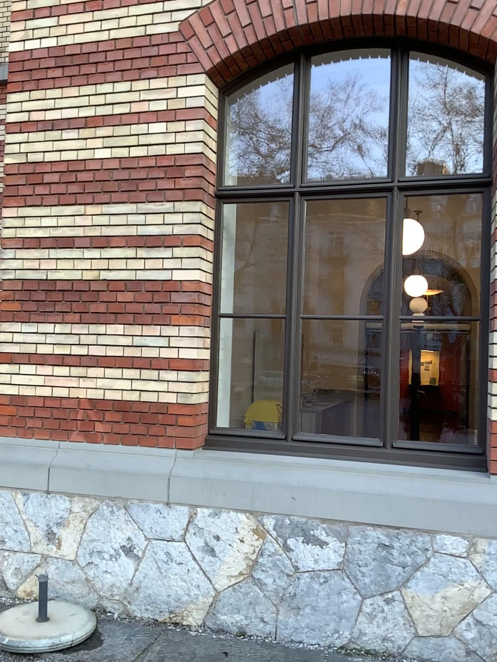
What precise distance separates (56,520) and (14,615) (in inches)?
24.5

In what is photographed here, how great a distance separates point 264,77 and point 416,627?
3450 mm

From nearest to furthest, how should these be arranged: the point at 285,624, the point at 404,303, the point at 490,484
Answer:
the point at 490,484 < the point at 285,624 < the point at 404,303

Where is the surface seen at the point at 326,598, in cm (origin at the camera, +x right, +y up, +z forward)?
(44, -149, 350)

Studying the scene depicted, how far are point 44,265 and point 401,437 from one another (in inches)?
101

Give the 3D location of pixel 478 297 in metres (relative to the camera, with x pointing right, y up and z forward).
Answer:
(1.30, 0.19, 3.55)

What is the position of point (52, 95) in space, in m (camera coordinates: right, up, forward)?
(-1.31, 1.58, 4.26)

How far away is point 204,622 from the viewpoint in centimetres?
366

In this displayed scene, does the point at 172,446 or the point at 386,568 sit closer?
the point at 386,568

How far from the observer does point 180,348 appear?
393 centimetres

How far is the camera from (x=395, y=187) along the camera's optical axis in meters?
3.83

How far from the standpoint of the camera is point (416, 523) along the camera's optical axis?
3.40 meters

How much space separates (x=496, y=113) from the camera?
343cm

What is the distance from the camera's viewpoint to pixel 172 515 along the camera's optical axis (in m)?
3.77

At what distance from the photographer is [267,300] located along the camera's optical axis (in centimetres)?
449

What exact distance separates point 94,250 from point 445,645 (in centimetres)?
311

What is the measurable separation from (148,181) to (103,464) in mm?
1807

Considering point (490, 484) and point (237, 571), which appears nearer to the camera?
point (490, 484)

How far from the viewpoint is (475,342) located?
354 cm

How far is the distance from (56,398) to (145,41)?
2.39m

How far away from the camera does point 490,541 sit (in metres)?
3.27

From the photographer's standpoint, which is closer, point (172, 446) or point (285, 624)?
point (285, 624)

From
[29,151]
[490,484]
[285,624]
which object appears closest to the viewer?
[490,484]
